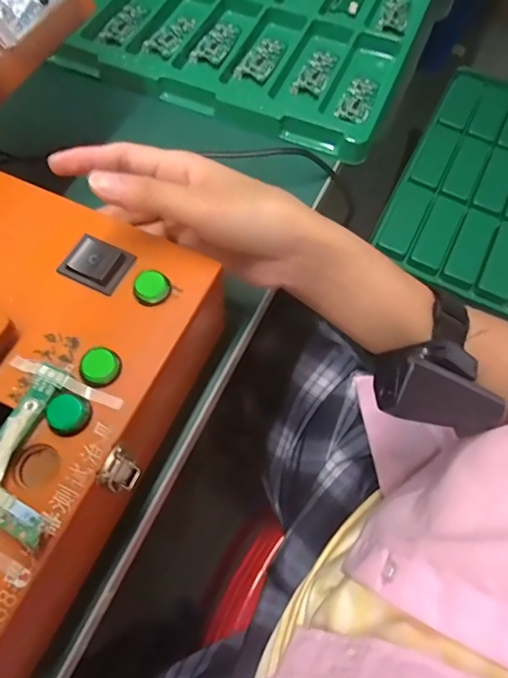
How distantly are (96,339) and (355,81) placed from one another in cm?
31.9

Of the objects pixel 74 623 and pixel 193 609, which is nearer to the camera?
pixel 74 623

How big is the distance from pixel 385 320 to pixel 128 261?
14.2cm

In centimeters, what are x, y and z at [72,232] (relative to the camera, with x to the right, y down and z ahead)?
(-9.2, -5.4, 24.7)

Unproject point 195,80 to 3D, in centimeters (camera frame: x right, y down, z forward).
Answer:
(-4.6, -20.3, 38.2)

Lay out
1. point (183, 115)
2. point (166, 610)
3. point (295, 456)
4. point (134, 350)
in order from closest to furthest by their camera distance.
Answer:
point (134, 350)
point (183, 115)
point (295, 456)
point (166, 610)

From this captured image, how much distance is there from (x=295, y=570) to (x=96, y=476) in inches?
10.57

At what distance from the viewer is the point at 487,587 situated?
0.211 m

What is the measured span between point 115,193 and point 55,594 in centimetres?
19.0

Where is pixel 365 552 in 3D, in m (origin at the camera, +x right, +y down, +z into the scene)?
(0.065, 0.123, 0.281)

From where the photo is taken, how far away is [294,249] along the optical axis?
0.244m

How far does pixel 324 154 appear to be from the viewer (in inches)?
14.64

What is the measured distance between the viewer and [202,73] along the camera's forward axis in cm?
39.3

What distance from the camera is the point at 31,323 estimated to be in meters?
0.226

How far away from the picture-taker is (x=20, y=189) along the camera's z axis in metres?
0.259

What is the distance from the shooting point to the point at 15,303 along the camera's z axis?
9.06 inches

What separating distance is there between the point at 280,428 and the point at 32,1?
1.343 feet

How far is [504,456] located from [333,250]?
13.8 cm

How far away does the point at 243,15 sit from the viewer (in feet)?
1.443

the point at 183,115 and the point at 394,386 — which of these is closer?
the point at 394,386

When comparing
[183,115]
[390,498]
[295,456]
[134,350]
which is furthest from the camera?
[295,456]

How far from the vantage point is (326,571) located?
36.4cm

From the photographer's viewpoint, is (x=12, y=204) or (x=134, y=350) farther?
(x=12, y=204)
